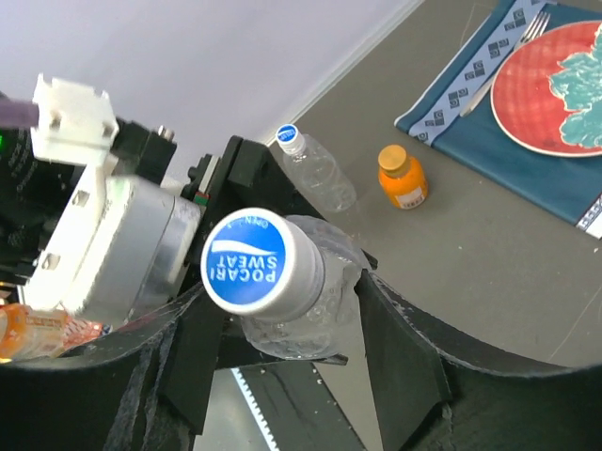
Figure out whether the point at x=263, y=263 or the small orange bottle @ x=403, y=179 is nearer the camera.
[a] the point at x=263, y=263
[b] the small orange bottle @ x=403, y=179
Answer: [a] the point at x=263, y=263
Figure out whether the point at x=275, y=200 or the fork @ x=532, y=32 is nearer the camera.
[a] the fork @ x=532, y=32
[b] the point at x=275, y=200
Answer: [b] the point at x=275, y=200
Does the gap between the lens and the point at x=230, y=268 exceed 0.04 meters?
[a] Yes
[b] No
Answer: [a] Yes
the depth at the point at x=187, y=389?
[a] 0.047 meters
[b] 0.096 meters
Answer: [b] 0.096 meters
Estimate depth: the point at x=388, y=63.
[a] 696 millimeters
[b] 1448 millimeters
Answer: [a] 696 millimeters
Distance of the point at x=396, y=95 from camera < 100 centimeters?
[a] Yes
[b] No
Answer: [a] Yes
